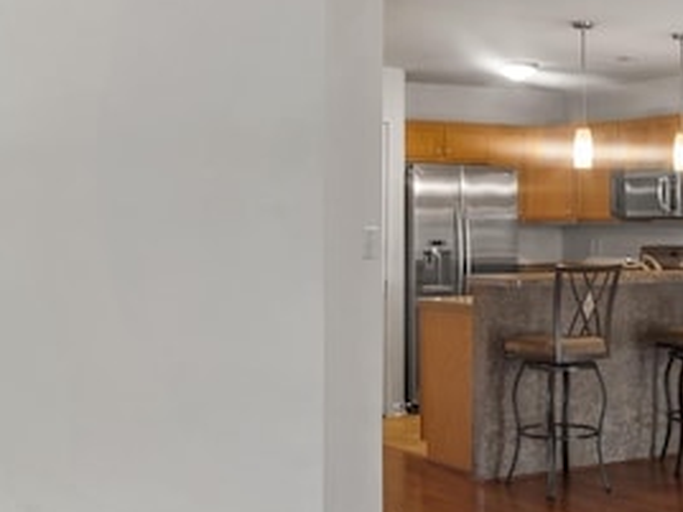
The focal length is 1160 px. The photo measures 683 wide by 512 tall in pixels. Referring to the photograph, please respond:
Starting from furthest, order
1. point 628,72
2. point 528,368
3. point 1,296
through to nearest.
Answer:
point 628,72, point 528,368, point 1,296

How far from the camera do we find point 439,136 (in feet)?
28.6

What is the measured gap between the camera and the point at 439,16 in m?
6.12

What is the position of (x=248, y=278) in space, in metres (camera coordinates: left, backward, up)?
(0.32, -4.18, -0.08)

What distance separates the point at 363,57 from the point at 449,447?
2.58m

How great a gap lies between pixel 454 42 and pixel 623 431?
250 cm

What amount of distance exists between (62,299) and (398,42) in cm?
352

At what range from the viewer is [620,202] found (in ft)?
28.3

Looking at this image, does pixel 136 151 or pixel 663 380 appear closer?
pixel 136 151

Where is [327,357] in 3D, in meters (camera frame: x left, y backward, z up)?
(0.05, -4.33, -0.38)

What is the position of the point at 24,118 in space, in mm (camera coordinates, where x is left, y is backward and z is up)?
(1005, -3872, 437)

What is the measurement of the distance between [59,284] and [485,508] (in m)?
2.53

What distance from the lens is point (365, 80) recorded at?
472 centimetres

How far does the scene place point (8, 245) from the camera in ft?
12.6

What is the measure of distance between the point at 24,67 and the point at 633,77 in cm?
566

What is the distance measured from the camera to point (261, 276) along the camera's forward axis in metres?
4.20

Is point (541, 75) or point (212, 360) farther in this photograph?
point (541, 75)

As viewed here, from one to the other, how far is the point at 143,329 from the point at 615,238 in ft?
19.4

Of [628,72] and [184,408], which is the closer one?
[184,408]

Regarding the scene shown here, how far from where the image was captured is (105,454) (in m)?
3.96

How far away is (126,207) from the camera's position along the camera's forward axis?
13.1 feet

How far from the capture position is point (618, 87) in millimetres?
9058

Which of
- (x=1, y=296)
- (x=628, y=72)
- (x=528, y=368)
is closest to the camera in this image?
(x=1, y=296)
